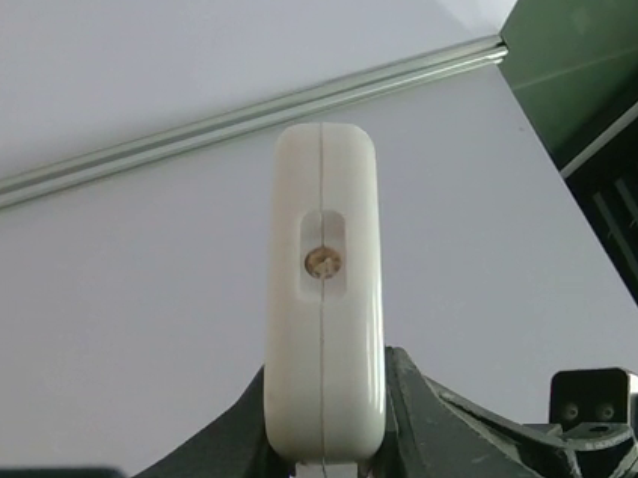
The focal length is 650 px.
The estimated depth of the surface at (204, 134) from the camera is 891 mm.
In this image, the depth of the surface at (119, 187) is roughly 869 mm.
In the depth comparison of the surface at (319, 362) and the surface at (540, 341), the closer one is the surface at (319, 362).
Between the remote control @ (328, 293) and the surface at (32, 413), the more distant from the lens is the surface at (32, 413).
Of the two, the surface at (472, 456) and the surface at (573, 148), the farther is the surface at (573, 148).
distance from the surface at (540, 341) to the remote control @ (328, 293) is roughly 825 mm
